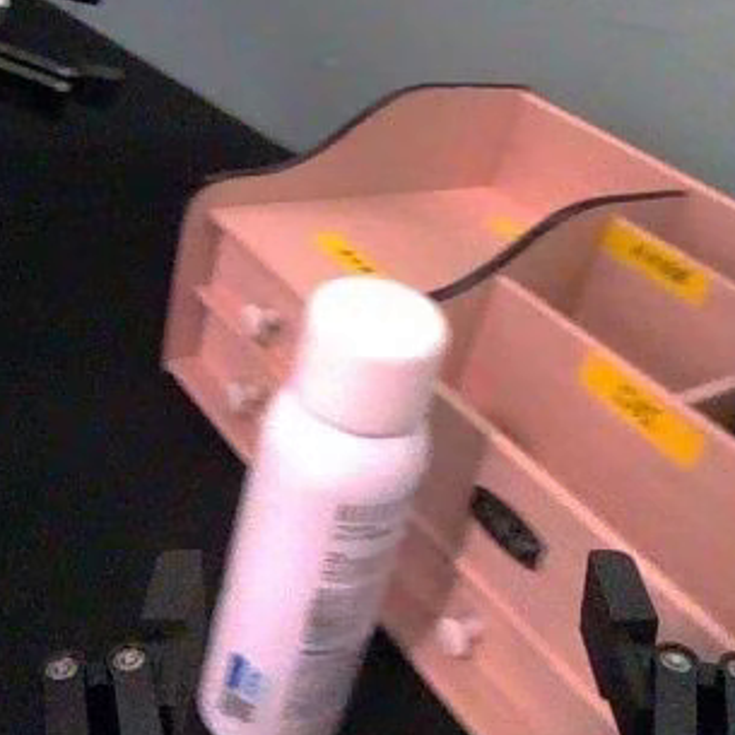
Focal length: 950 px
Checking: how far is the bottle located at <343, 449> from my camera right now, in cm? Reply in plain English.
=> The bottle located at <343, 449> appears at a camera distance of 22.6 cm.
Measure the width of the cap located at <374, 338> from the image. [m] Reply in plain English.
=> Edge to edge, the cap located at <374, 338> spans 0.032 m.
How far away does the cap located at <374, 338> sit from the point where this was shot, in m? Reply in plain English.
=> Measured from the camera, the cap located at <374, 338> is 0.219 m away.
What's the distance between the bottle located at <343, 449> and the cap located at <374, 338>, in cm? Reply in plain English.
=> The cap located at <374, 338> lies at a distance from the bottle located at <343, 449> of about 2.9 cm.
